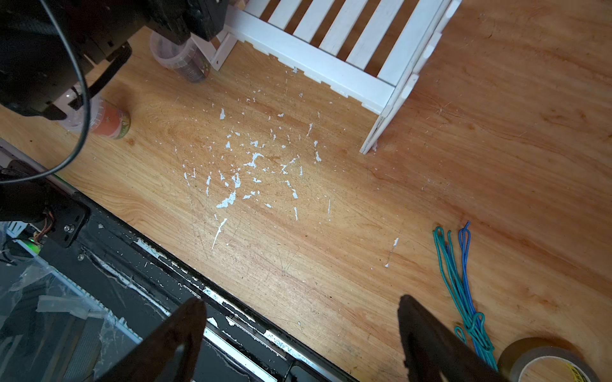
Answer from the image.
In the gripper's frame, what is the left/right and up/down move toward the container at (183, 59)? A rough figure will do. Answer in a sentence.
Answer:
Move 18 cm left and 10 cm up.
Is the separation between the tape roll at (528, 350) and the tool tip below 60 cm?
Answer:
Yes
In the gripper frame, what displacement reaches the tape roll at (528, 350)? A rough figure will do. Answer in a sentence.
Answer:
You'd move 27 cm right, 19 cm down and 9 cm forward.
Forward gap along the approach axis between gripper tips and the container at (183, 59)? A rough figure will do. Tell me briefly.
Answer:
30 cm along the approach axis.
